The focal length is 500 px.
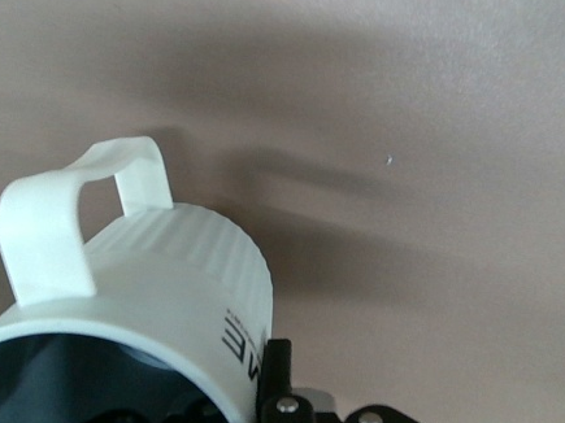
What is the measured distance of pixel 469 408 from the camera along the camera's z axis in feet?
0.765

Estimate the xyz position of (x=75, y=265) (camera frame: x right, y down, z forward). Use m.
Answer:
(-0.048, 0.012, 0.119)

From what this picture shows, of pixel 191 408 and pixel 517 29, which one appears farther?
pixel 517 29

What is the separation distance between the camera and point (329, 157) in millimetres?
205

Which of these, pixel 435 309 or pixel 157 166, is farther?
pixel 435 309

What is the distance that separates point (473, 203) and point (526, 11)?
0.076 m

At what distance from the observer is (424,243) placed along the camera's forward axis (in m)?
0.211

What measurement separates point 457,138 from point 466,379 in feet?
0.364

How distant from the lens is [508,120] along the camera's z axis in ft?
0.627

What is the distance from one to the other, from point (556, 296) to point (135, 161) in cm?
17.9

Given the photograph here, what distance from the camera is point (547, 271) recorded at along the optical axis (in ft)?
0.684

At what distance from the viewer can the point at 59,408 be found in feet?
0.556

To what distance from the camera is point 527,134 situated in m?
0.192

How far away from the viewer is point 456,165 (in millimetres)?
199

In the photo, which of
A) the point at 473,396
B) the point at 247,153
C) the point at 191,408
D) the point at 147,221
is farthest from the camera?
the point at 473,396

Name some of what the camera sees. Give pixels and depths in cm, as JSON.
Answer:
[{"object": "cup", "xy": [156, 297], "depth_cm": 12.7}]

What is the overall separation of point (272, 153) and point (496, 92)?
0.300 feet

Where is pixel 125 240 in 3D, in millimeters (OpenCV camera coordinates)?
(-48, 9, 157)
